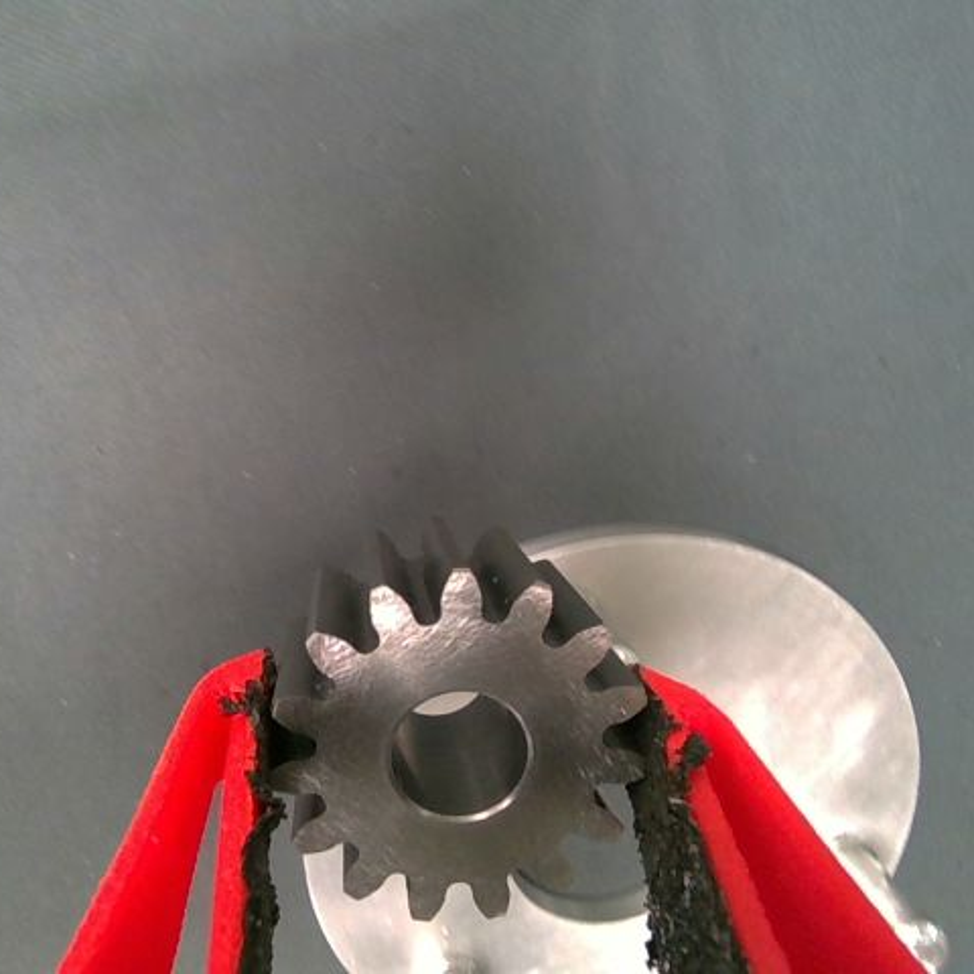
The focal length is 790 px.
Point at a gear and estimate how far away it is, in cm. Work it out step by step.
Location: (506, 731)
Endpoints: (281, 722), (623, 722)
Apparent size = 623 − 281 = 342 px
Actual size ≈ 3.7 cm
Distance = focal length × actual size / apparent size = 790 × 3.7 / 342 = 8.5 cm
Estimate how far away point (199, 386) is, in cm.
14.3
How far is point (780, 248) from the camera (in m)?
0.142
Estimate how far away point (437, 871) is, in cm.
8.8
